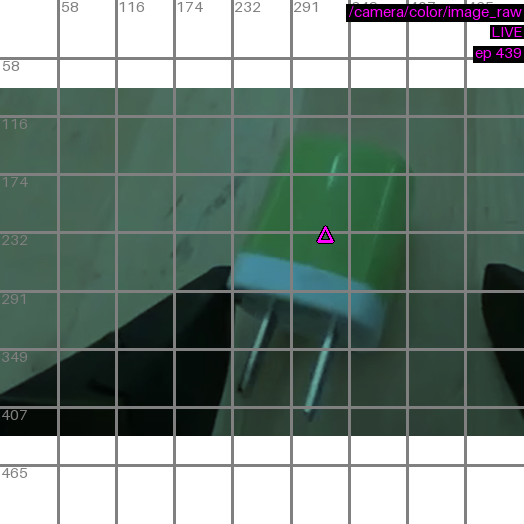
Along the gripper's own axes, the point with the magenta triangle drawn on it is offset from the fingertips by 0.01m left, 0.02m up and 0.02m back.
